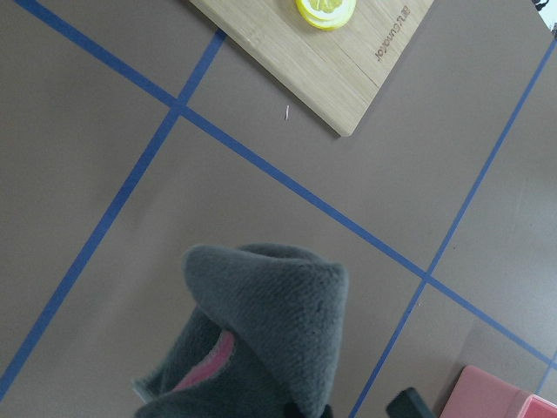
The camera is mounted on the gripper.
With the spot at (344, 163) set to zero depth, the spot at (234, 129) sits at -6.4 cm.
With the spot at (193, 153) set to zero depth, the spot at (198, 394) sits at -22.0 cm.
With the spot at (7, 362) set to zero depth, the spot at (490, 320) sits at 29.0 cm.
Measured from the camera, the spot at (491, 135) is 56.2 cm away.
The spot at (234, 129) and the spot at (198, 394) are 28.1 cm apart.
